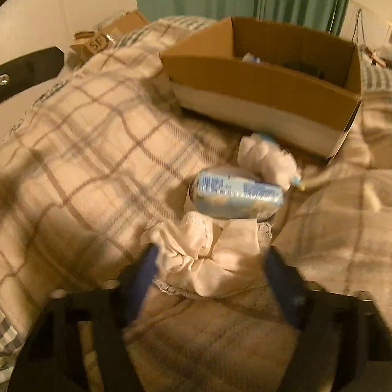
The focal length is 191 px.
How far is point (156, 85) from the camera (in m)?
0.249
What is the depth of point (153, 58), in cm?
24.3
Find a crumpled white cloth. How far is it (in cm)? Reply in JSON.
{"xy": [212, 253], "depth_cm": 12.2}
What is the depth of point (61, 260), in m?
0.104
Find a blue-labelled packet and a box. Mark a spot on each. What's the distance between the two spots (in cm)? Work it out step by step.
Blue-labelled packet: at (237, 193), depth: about 14.5 cm
Box: at (261, 80), depth: about 14.6 cm
Difference across the image: about 10.6 cm
Depth difference = 14.6 - 14.5 = 0.1 cm
Distance = sqrt(difference across the image^2 + depth difference^2) = sqrt(10.6^2 + 0.1^2) = 10.6 cm
